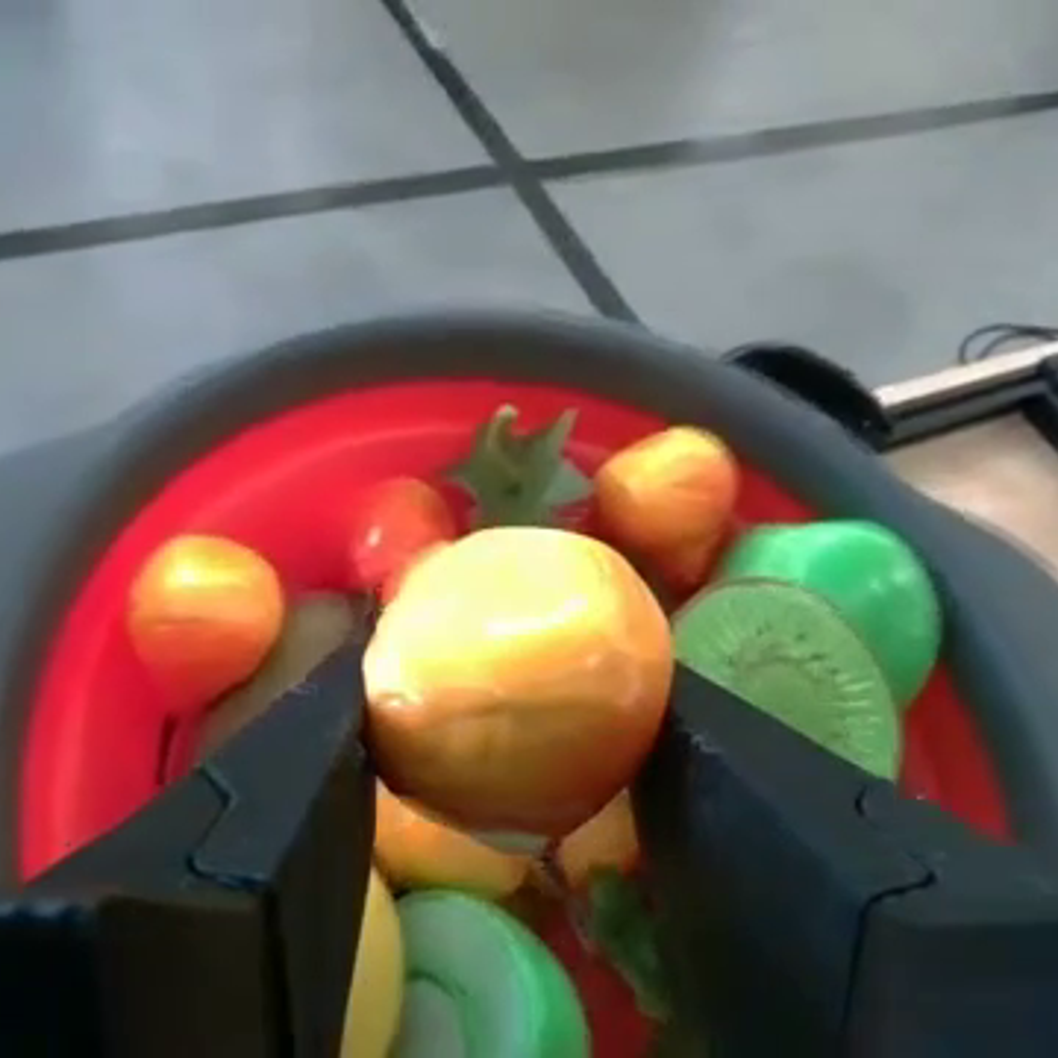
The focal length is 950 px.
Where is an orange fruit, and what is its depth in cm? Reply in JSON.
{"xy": [521, 650], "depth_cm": 8.4}
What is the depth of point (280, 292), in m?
1.77
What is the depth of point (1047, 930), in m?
0.04
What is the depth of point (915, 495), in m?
0.21
